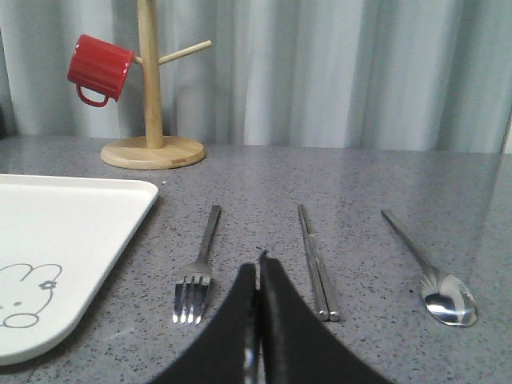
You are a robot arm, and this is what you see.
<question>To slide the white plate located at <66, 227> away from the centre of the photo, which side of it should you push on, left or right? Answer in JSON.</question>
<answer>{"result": "right"}</answer>
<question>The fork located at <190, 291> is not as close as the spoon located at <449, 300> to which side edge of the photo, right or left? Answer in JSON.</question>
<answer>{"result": "right"}</answer>
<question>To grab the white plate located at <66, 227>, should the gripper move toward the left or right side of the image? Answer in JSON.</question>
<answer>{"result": "left"}</answer>
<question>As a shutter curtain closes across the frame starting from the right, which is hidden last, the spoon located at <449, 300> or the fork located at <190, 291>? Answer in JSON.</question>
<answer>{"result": "the fork"}</answer>
